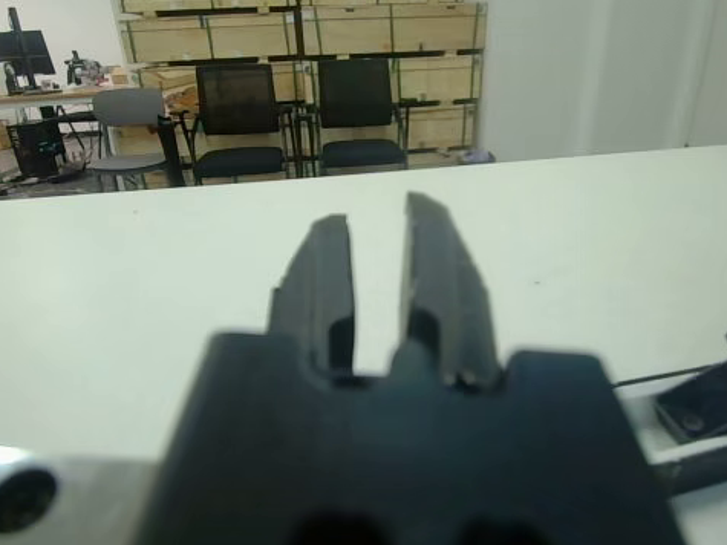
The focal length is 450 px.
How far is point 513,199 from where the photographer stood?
565 mm

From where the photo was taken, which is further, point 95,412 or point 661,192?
point 661,192

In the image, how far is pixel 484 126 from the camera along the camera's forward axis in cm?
261.0

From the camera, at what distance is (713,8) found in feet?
7.08

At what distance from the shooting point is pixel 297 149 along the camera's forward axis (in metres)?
2.54

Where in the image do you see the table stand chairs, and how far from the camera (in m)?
(355, 95), 2.473 m

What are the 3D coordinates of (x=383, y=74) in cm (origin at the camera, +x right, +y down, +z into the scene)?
(11.0, -109.8, 246.5)

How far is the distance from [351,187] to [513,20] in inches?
88.22

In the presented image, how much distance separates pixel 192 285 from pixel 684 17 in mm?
2835

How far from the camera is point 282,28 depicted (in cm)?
256.0

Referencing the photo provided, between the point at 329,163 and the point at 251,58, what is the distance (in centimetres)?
86.2

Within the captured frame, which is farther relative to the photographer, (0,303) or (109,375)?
(0,303)

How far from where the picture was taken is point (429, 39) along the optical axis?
256.3 cm

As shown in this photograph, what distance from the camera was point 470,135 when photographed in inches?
109.17

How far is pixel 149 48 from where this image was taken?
2571 millimetres

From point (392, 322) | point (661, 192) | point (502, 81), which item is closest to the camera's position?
point (392, 322)

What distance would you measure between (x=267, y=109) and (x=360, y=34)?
69.3cm

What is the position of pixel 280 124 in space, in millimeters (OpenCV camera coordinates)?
(-470, -842, 2558)
